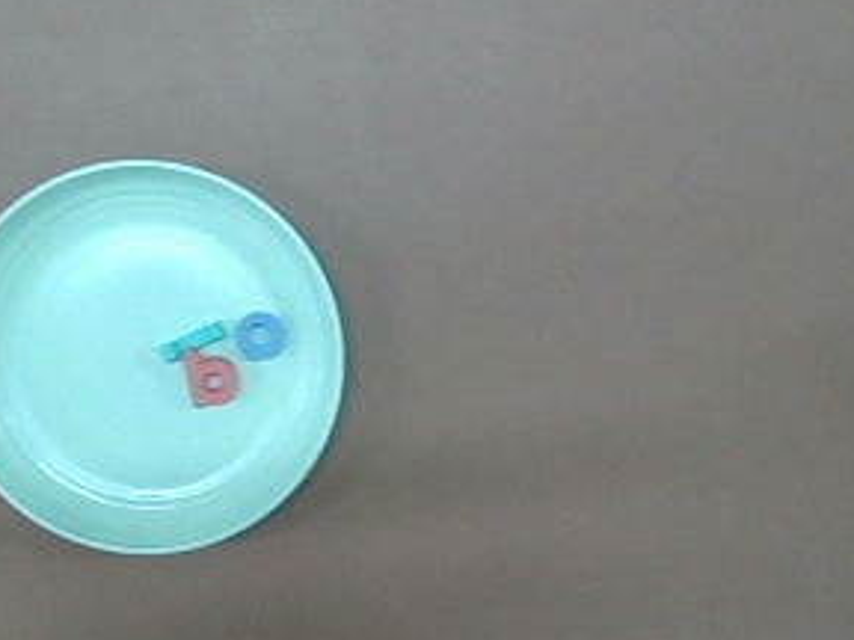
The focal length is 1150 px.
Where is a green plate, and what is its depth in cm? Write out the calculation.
Location: (54, 431)
Edge pixels: (143, 161), (143, 555)
Apparent span = 555 − 161 = 394 px
True span ≈ 19.7 cm
Depth = focal length × true span ÷ apparent span = 1150 × 19.7 ÷ 394 = 57.5 cm
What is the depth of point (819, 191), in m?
0.607
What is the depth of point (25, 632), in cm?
60.7
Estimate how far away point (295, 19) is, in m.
0.578
